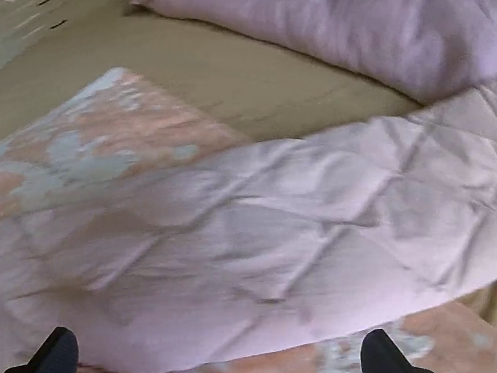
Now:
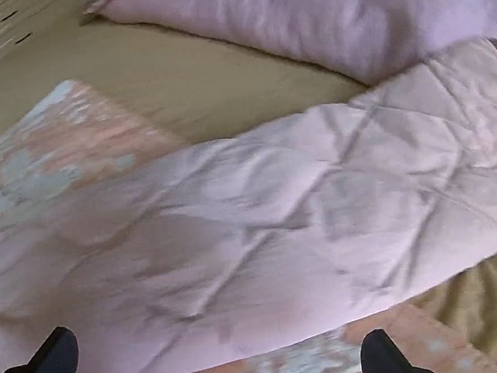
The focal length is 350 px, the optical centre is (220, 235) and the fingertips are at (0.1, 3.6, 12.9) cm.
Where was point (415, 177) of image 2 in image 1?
[467, 190]
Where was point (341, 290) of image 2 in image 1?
[405, 284]
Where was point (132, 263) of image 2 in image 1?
[212, 246]
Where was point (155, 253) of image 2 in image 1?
[236, 239]
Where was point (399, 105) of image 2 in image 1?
[454, 125]
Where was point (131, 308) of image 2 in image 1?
[213, 288]
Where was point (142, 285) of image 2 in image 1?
[223, 267]
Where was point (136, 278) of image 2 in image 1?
[217, 260]
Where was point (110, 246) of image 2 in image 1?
[187, 228]
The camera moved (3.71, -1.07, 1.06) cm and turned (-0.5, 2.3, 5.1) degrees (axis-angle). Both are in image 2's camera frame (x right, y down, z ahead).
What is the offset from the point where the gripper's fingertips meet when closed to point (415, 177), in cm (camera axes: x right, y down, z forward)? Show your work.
Same point in image 1: (467, 190)
Lens distortion: too large to triangulate
Depth by eye ≈ 19.4 cm
Right of the camera ≈ 12.3 cm
Down from the camera ≈ -3.7 cm
From the fingertips = (right, down, depth) - fingertips = (12.3, -3.7, 19.4) - (0.1, 3.6, 12.9) = (12.2, -7.3, 6.5) cm
Is that point where the fingertips would close? no
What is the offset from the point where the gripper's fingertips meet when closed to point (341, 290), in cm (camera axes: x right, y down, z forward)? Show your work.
Same point in image 1: (405, 284)
Lens distortion: too large to triangulate
Depth by eye ≈ 17.3 cm
Right of the camera ≈ 6.3 cm
Down from the camera ≈ 2.8 cm
From the fingertips = (right, down, depth) - fingertips = (6.3, 2.8, 17.3) - (0.1, 3.6, 12.9) = (6.2, -0.8, 4.4) cm
Is that point where the fingertips would close? no
